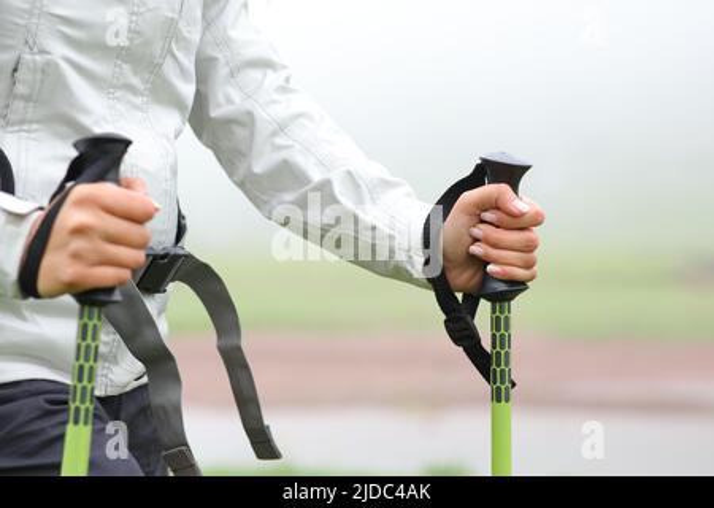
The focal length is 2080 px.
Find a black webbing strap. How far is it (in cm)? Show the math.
Location: (441, 283)
Edges: (446, 189), (486, 381)
Apparent span = √((486 - 446)² + (381 - 189)²) = 196 px
Actual span ≈ 17.2 cm
Depth = focal length × actual span / apparent span = 2080 × 17.2 / 196 = 182.5 cm
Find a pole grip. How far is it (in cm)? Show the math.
Location: (99, 170)
Edges: (97, 305), (100, 134)
Apparent span = √((100 - 97)² + (305 - 134)²) = 171 px
Actual span ≈ 12.9 cm
Depth = focal length × actual span / apparent span = 2080 × 12.9 / 171 = 156.9 cm
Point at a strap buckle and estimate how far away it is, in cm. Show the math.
Location: (159, 269)
Edges: (140, 289), (183, 248)
Apparent span = √((183 - 140)² + (289 - 248)²) = 59 px
Actual span ≈ 5.2 cm
Depth = focal length × actual span / apparent span = 2080 × 5.2 / 59 = 183.3 cm
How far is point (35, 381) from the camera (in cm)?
175.6
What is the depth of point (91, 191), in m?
1.545
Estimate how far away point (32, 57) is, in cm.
177.7
